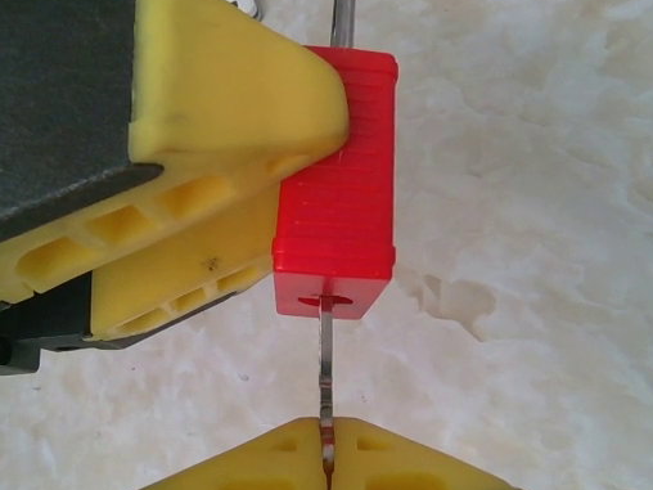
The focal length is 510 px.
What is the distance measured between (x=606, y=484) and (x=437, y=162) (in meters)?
0.185

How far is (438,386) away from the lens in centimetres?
25.4

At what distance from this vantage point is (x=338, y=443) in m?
0.079

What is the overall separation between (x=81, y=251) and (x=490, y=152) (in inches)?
10.25

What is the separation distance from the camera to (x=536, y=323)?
0.250 meters

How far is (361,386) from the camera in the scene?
267 millimetres

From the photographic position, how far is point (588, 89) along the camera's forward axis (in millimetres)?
290

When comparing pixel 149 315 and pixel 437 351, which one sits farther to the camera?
pixel 437 351

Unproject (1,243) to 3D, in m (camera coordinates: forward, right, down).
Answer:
(0.066, -0.043, 0.000)

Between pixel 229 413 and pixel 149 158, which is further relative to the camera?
pixel 229 413

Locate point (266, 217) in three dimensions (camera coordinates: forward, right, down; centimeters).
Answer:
(11.2, -1.3, -0.6)

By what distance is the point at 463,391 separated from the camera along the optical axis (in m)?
0.249

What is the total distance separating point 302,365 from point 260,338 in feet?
0.107

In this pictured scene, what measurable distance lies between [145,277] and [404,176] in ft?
0.724

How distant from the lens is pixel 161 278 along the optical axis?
0.112 metres

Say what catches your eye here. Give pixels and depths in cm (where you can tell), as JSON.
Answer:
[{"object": "red plastic safety padlock", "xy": [338, 171], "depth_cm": 9.0}, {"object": "thin silver metal key", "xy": [323, 371]}]

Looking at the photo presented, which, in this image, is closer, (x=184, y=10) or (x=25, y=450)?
(x=184, y=10)

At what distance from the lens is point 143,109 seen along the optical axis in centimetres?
6.7
